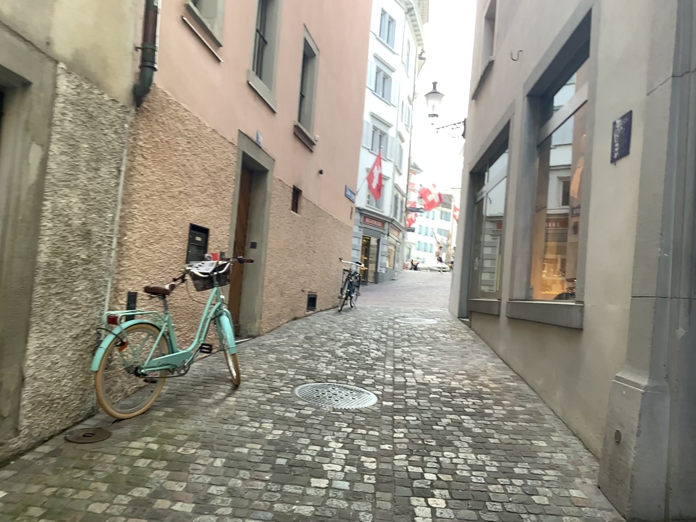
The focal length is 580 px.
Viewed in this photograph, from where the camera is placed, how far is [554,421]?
169 inches

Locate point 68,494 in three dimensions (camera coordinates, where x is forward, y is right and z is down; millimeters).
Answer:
(2740, -1298, 1104)

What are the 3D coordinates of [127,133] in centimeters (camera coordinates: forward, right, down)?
(408, -151, -90)

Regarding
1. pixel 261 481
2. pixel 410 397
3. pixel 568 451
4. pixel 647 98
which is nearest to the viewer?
pixel 261 481

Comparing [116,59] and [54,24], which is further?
[116,59]

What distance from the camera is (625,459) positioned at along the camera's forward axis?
9.74 ft

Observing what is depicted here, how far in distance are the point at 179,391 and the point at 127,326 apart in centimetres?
89

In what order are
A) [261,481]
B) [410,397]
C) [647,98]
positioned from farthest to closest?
[410,397] > [647,98] > [261,481]

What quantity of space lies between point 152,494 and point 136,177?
7.65ft

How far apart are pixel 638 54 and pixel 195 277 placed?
352 cm

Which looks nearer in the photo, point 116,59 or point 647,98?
point 647,98

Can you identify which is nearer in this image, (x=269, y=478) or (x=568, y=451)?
(x=269, y=478)

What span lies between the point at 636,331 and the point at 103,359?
11.0 feet

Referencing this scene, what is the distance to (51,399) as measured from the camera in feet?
11.3

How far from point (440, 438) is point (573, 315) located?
143cm

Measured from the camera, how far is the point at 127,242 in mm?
4215

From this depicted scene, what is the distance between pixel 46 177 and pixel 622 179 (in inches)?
133

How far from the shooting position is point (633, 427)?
294cm

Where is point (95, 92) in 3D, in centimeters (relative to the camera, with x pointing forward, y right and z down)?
(364, -156, -106)

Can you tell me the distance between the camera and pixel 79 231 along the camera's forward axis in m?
3.59

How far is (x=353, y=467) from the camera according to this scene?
332 cm

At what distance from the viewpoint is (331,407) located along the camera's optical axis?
4.43 metres

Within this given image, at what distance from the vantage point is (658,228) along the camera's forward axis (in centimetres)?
302
